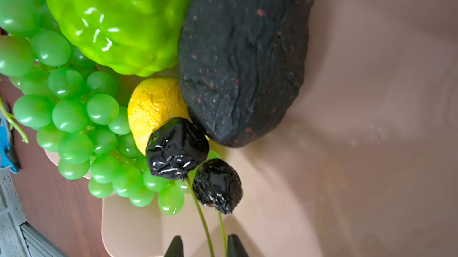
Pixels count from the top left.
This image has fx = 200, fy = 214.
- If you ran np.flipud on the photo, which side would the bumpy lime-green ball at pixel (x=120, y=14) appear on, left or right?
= left
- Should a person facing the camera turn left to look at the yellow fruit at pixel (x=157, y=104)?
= no
